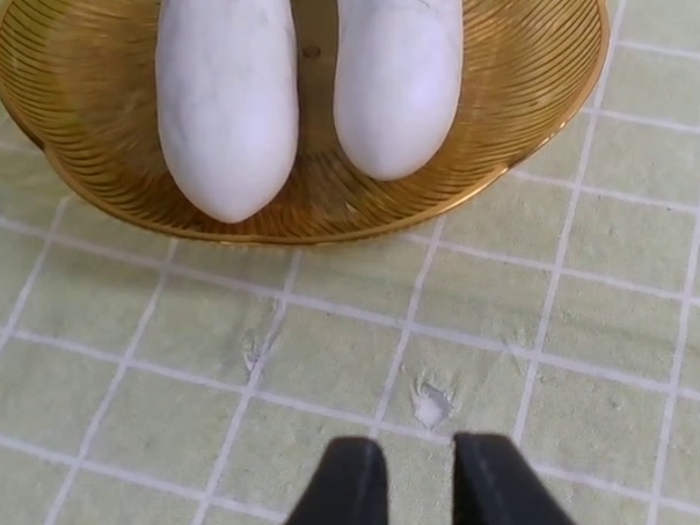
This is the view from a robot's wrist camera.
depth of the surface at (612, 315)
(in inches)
14.8 in
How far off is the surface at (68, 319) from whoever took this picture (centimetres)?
39.5 cm
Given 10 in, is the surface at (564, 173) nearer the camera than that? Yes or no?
no
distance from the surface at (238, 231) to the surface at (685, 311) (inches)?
6.6 in
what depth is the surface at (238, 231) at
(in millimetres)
394 mm
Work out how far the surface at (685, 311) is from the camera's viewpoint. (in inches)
14.9 in
